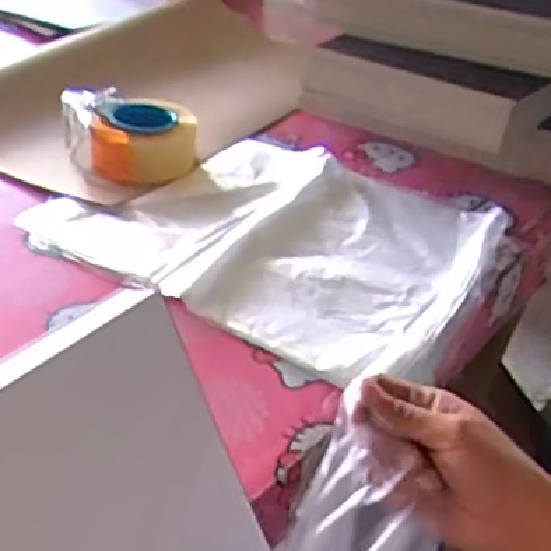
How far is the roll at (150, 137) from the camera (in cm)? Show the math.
Endpoints: (89, 141), (196, 141)
True span ≈ 12.6 cm
Apparent span = 196 - 89 = 107 px
Focal length ≈ 810 px
Depth = focal length * true span / apparent span = 810 * 12.6 / 107 = 95.4 cm
